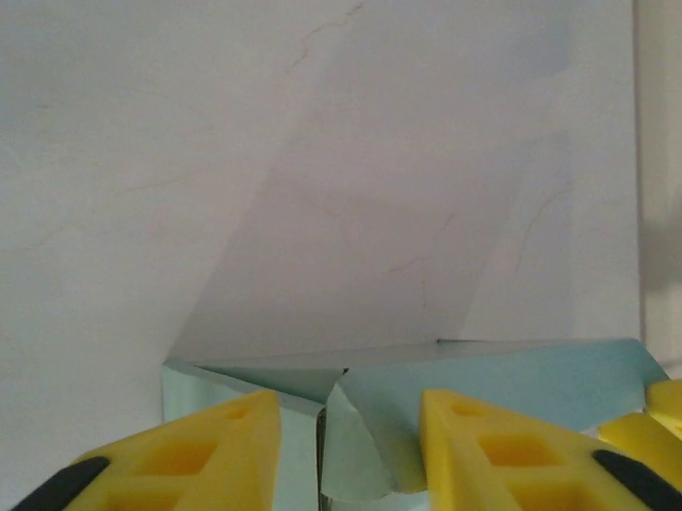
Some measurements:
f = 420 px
- the surface at [647, 342] distance from lens: 61.4 cm
- depth of the surface at [32, 265]: 16.9 cm
- distance the surface at [350, 407] to the surface at [32, 265]: 14.9 cm
- camera range to the surface at [350, 407]: 10.0 cm
